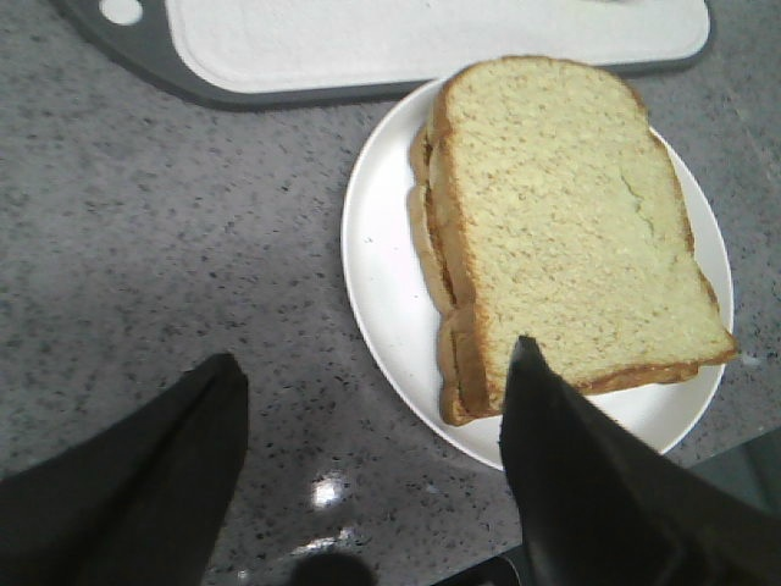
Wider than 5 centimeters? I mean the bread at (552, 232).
yes
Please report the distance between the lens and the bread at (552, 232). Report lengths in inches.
9.3 inches
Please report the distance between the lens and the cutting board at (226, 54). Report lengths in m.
0.254 meters
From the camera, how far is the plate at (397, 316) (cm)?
24.4 centimeters
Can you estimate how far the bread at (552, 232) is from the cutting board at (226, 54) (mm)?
154 millimeters
